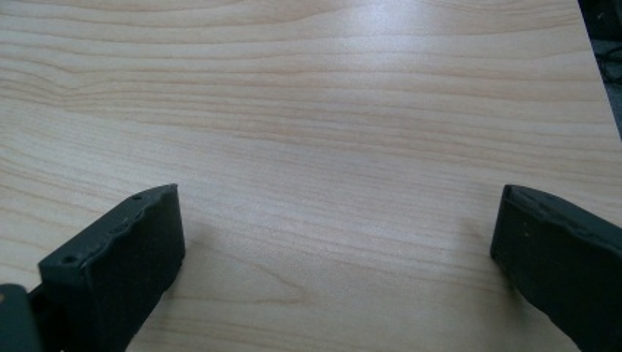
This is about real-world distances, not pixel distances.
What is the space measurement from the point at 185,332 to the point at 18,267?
56 millimetres

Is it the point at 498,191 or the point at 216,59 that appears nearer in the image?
the point at 498,191

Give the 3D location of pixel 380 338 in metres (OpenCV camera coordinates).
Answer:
(0.019, 0.045, 0.087)

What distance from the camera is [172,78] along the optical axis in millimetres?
129

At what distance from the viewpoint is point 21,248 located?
0.10 metres

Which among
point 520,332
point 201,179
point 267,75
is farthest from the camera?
point 267,75

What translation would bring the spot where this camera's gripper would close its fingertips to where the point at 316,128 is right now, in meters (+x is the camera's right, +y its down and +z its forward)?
(-0.007, -0.024, 0.006)

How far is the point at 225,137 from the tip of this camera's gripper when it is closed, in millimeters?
45

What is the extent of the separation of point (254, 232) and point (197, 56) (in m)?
0.08

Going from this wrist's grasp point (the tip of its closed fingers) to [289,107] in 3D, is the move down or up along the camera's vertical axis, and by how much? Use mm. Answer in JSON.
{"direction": "up", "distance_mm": 33}

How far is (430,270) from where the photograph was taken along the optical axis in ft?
0.31

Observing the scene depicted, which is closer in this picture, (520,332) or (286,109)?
(520,332)

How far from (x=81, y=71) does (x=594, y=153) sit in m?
0.20

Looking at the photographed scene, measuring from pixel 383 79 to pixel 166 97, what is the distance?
86mm

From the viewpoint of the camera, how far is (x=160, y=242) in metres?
0.07

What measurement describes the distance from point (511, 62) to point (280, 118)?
0.326ft

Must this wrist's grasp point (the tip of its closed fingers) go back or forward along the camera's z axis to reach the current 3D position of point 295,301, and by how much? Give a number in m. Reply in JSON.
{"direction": "back", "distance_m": 0.021}

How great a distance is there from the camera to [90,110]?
122 millimetres

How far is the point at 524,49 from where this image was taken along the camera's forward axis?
0.14 m

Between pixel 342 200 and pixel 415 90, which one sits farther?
pixel 415 90

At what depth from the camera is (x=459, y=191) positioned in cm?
10.7

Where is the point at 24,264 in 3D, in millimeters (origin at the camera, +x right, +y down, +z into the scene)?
(-86, 27, 96)

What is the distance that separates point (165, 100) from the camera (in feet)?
0.41

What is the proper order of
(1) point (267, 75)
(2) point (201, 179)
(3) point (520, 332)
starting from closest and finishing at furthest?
1. (3) point (520, 332)
2. (2) point (201, 179)
3. (1) point (267, 75)

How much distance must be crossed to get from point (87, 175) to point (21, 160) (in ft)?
0.08

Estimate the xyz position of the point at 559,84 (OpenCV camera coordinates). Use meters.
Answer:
(0.100, -0.037, 0.127)

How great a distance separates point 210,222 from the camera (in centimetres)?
10.2
